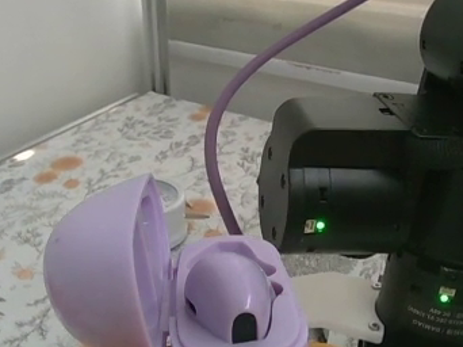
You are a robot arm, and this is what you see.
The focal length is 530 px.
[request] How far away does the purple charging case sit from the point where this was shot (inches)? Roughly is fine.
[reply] Depth: 3 inches.
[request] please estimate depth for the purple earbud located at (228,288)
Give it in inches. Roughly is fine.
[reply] It's about 3 inches away.
